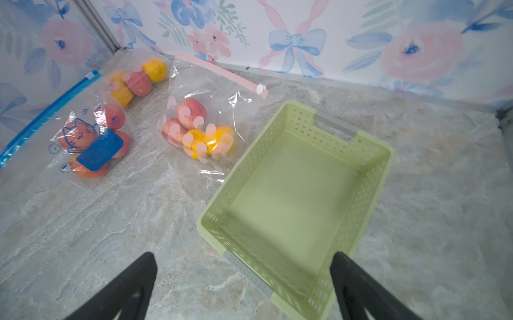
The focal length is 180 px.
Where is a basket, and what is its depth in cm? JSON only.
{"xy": [244, 172], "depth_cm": 35.5}
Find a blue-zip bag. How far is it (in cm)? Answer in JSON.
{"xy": [91, 143], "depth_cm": 39.2}
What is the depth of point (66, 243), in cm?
37.9
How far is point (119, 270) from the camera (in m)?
0.346
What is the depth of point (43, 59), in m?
0.543
